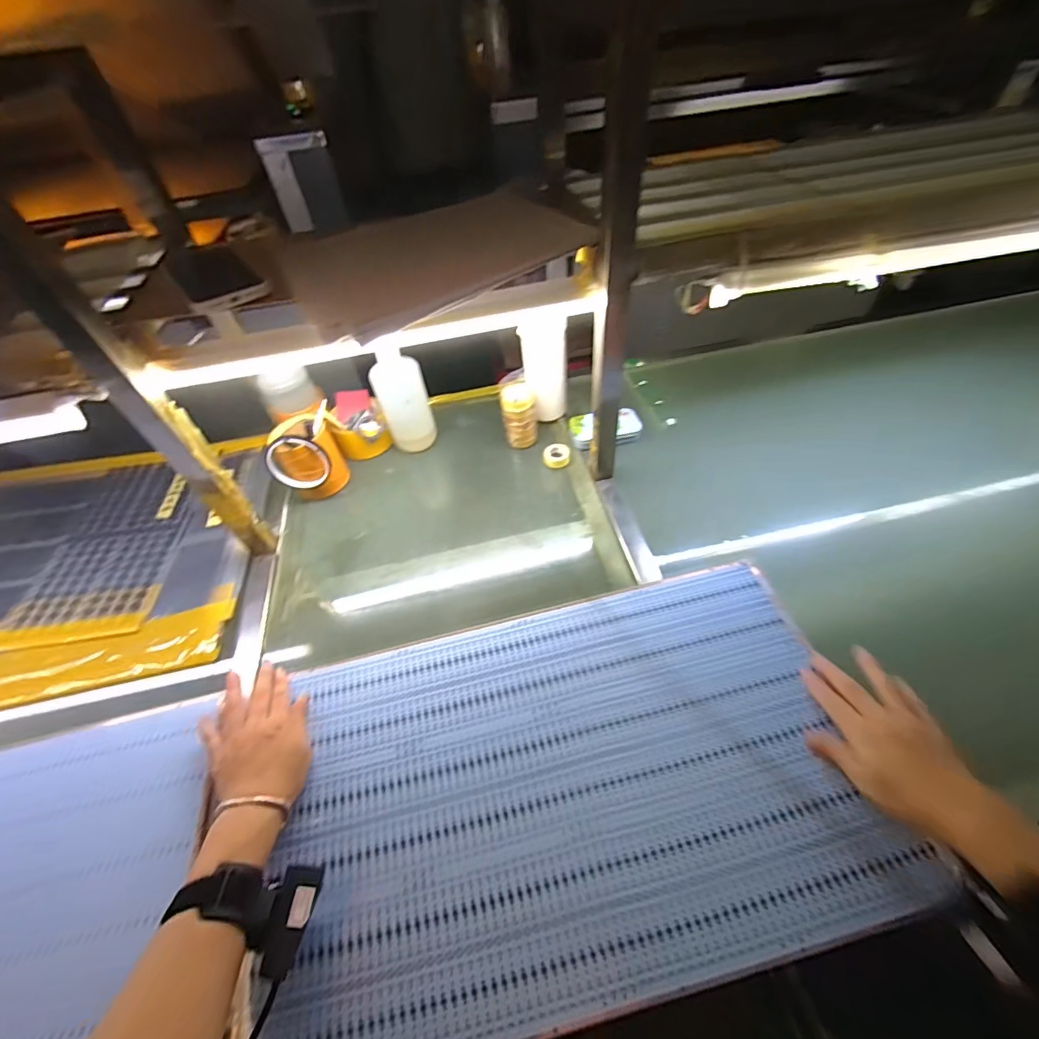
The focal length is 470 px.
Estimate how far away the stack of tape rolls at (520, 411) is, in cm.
76.3
